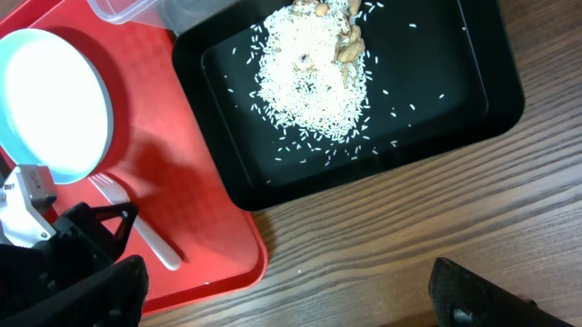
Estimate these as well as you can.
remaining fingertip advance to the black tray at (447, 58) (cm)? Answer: 20.9 centimetres along the approach axis.
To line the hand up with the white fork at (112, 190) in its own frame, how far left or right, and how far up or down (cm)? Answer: To line the gripper up with the white fork at (112, 190) in its own frame, it should move 22.7 centimetres left and 11.7 centimetres down.
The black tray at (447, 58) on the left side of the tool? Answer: Nope.
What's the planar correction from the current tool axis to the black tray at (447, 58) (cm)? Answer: To center the black tray at (447, 58) on the tool axis, the gripper moves 14.3 centimetres right and 4.7 centimetres up.
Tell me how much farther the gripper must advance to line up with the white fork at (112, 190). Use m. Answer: 0.254 metres forward.
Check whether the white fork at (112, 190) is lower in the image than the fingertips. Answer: Nope.
